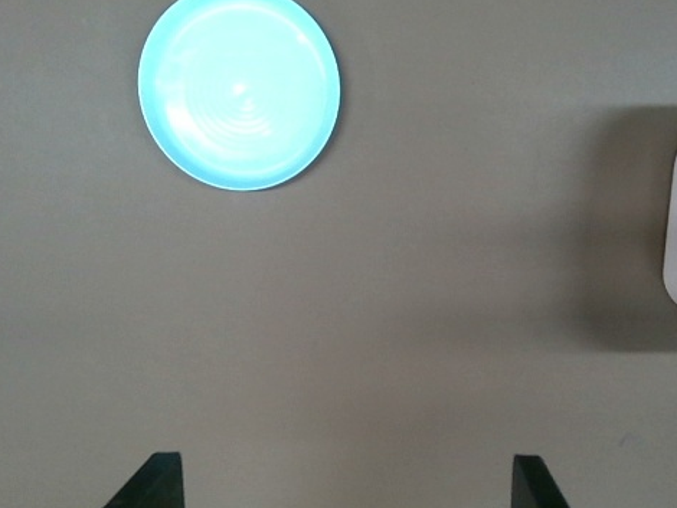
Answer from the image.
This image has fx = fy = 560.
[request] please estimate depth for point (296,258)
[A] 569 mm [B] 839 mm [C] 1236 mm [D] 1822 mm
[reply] [A] 569 mm
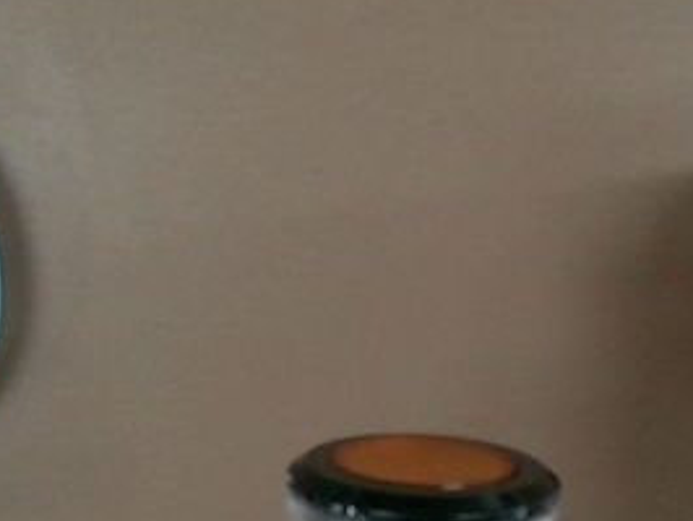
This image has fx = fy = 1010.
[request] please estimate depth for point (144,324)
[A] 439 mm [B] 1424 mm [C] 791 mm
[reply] [A] 439 mm
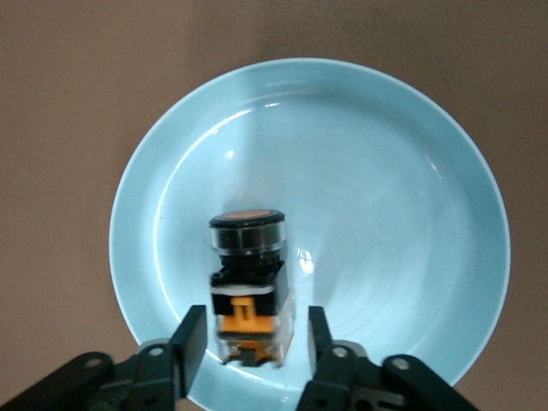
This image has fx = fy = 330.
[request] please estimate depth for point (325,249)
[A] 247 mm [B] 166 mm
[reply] [B] 166 mm
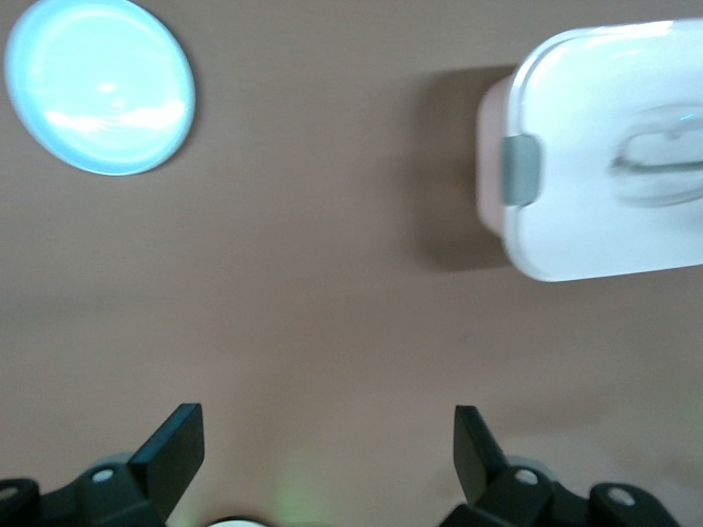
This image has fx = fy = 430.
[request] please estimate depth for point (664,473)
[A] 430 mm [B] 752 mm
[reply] [B] 752 mm
